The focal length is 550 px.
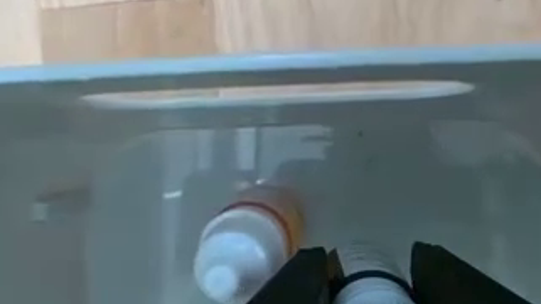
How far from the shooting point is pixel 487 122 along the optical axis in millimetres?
128

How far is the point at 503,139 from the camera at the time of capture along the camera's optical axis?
128 millimetres

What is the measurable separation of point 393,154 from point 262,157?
1.28 inches

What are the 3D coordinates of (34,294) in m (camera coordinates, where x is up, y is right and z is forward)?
(-0.033, -0.054, 0.129)

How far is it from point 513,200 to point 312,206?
0.162 feet

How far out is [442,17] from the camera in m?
0.130

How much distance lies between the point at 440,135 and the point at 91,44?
0.091 metres

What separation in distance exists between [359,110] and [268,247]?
1.84 inches

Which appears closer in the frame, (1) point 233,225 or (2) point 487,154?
(1) point 233,225

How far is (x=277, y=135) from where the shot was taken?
0.447 feet

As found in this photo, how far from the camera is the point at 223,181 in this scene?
0.140 meters

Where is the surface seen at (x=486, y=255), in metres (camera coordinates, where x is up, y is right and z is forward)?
(-0.026, 0.054, 0.132)

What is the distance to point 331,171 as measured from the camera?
0.445ft

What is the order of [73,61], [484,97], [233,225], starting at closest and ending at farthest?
1. [233,225]
2. [484,97]
3. [73,61]

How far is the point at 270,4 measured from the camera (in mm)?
137

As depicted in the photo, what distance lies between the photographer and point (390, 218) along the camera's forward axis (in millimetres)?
135

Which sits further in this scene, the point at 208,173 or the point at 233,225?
the point at 208,173

